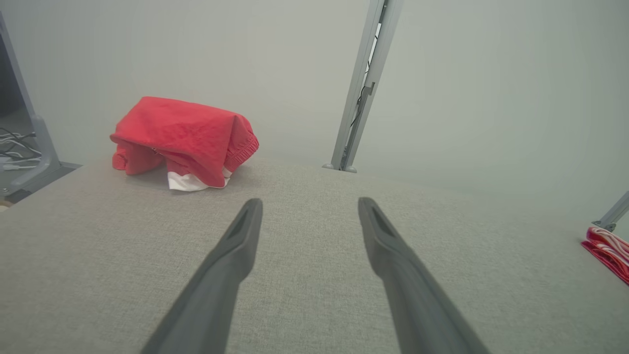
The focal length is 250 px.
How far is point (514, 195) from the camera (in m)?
0.799
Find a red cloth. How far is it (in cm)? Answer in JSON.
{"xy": [195, 135], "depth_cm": 29.1}
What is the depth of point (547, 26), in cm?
56.2
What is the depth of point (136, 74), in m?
0.668
